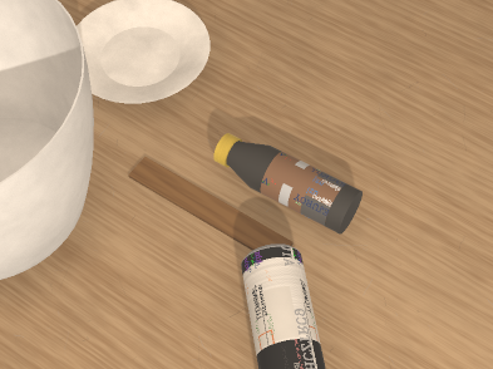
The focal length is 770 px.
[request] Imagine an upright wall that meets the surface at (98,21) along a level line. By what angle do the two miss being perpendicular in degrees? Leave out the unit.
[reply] 21
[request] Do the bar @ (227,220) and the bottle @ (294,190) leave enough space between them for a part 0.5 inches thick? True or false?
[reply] true
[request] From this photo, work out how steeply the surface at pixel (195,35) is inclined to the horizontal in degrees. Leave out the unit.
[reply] 21
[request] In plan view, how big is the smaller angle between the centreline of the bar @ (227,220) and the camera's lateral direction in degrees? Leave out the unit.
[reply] 35
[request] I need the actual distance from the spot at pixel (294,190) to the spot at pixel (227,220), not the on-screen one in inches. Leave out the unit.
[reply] 2.8
